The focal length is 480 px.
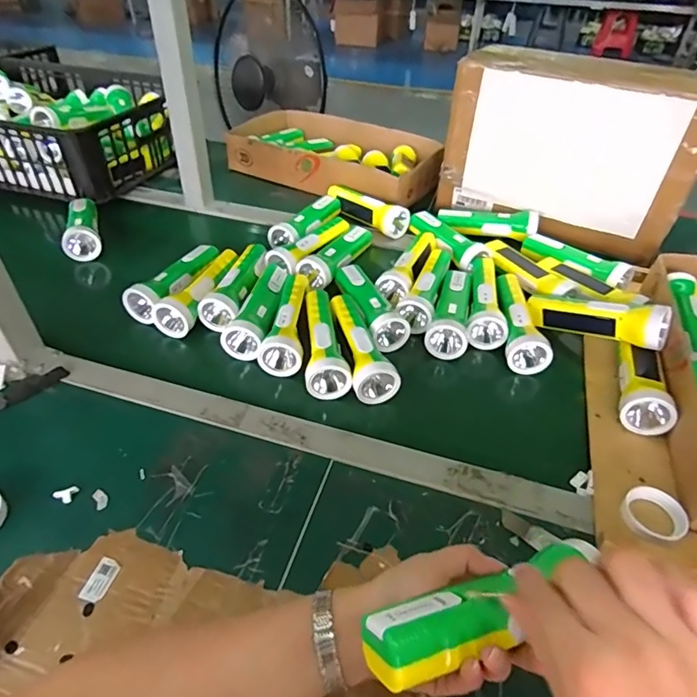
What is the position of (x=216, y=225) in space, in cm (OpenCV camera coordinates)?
(-26.5, -24.7, 97.5)

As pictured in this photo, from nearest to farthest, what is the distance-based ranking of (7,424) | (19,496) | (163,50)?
(19,496), (7,424), (163,50)

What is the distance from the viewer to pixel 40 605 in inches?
15.64

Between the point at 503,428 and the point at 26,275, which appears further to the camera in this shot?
the point at 26,275

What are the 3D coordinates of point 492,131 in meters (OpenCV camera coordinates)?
(0.243, -0.365, 0.816)

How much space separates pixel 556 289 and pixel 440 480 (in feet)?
1.15

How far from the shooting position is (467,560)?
0.33 metres

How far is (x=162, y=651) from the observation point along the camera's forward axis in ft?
0.98

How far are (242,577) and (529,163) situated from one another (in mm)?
769

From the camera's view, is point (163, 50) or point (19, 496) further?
point (163, 50)

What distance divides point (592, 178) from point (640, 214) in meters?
0.09

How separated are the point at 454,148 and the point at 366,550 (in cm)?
69.3

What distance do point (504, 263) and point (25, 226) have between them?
95.5 centimetres

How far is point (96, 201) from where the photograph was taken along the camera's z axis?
0.91 m

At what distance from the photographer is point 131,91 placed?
1.17 meters

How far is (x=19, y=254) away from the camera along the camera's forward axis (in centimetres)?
102.4

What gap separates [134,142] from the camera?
0.98m

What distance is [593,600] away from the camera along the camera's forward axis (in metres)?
0.22

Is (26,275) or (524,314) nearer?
(524,314)

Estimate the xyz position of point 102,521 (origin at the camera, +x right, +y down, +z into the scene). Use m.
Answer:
(-0.232, 0.163, 0.457)

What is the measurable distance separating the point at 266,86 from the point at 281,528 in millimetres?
1163

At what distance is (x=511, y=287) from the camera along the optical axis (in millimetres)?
687

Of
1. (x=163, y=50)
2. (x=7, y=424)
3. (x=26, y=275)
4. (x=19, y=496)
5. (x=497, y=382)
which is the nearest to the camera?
(x=19, y=496)
